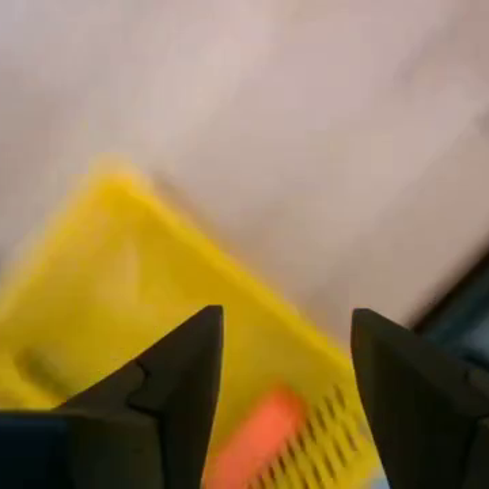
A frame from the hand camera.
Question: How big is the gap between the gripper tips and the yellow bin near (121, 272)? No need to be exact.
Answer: 13 cm

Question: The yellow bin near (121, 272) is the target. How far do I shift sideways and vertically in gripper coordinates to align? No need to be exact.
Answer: left by 7 cm and down by 3 cm

